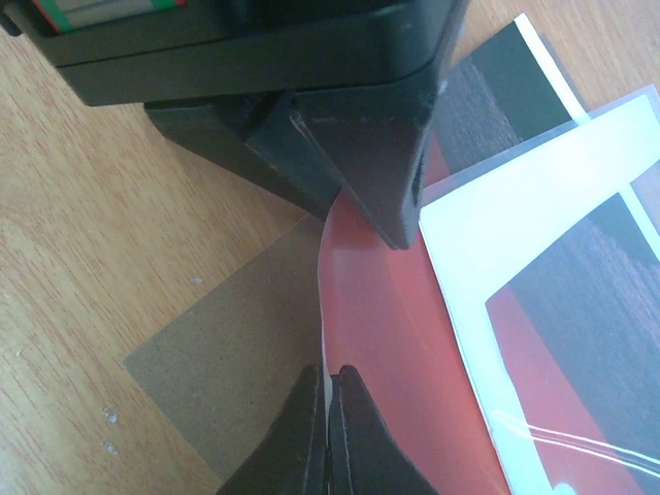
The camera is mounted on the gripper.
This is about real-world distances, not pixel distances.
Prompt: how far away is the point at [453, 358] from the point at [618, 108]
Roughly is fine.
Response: 0.25 m

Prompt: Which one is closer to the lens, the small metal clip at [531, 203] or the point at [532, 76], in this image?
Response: This photo doesn't show any small metal clip.

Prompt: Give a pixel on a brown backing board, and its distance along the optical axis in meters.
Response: [227, 360], 0.13 m

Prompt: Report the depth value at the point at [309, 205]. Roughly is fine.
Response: 0.11 m

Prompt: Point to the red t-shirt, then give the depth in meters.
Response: I don't see a red t-shirt.

